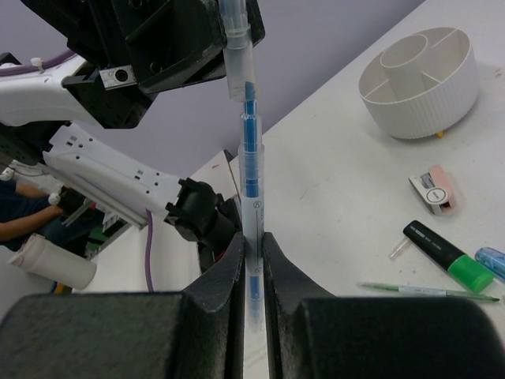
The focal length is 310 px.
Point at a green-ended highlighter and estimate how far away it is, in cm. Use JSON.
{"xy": [470, 274], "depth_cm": 31.2}
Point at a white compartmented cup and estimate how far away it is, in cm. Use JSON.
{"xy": [420, 86], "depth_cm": 41.9}
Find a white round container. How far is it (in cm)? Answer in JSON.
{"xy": [39, 257], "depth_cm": 76.8}
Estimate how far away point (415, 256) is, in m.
0.373
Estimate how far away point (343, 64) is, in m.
0.746
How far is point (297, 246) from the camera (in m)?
0.494
